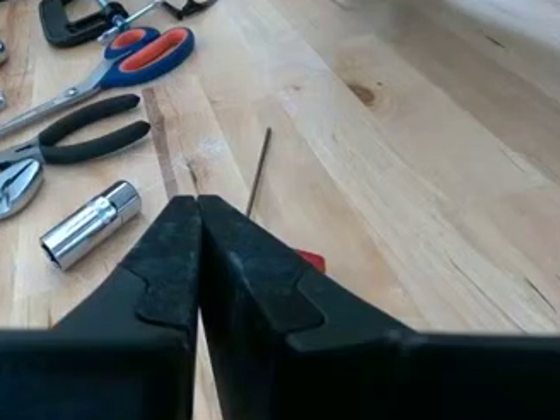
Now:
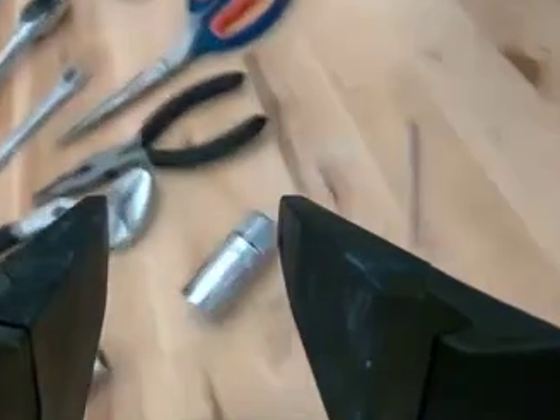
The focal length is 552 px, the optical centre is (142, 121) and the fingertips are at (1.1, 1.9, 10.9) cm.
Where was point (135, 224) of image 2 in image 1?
[15, 200]
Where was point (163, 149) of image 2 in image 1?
[55, 147]
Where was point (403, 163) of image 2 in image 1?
[256, 156]
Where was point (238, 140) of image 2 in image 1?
[123, 142]
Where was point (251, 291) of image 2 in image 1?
[102, 249]
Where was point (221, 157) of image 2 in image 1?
[106, 155]
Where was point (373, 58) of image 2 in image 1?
[247, 90]
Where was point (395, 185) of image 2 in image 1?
[245, 170]
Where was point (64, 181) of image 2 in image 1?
out of view
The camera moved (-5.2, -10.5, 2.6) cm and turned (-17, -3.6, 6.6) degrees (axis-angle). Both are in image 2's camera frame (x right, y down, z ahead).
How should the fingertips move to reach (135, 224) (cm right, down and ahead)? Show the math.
Match in image 1: (15, 200)
Lens distortion: small
Corrected for the turn = (15, 200) rotated by (17, 3.6, -6.6) degrees = (52, 47)
Shift in y = 47 - 224 = -177 px
Pixels from centre = 47 - 121 = -74 px
Depth = (focal length × move down - pixels from centre × move ahead) / shift = (552 × (-10.5) - (-74) × 2.6) / (-177) = (-5796 - (-192.4)) / (-177) = -5603.6 / (-177) = 31.7 cm
Right of the camera = (x - centre x) × depth / focal length = (135 - 142) × 31.7 / 552 = -0.4 cm
Down from the camera = (y - centre y) × depth / focal length = (224 - 121) × 31.7 / 552 = 5.9 cm
From the fingertips = (right, down, depth) - fingertips = (-0.4, 5.9, 31.7) - (1.1, 1.9, 10.9) = (-1.5, 4.0, 20.8) cm
Between the fingers? no
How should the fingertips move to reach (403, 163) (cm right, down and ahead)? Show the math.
Match in image 1: (256, 156)
Lens distortion: small
Corrected for the turn = (256, 156) rotated by (17, 3.6, -6.6) degrees = (291, -27)
Shift in y = -27 - 163 = -190 px
Pixels from centre = -27 - 121 = -148 px
Depth = (focal length × move down - pixels from centre × move ahead) / shift = (552 × (-10.5) - (-148) × 2.6) / (-190) = (-5796 - (-384.8)) / (-190) = -5411.2 / (-190) = 28.5 cm
Right of the camera = (x - centre x) × depth / focal length = (403 - 142) × 28.5 / 552 = 13.5 cm
Down from the camera = (y - centre y) × depth / focal length = (163 - 121) × 28.5 / 552 = 2.2 cm
From the fingertips = (right, down, depth) - fingertips = (13.5, 2.2, 28.5) - (1.1, 1.9, 10.9) = (12.4, 0.3, 17.6) cm
Between the fingers? no
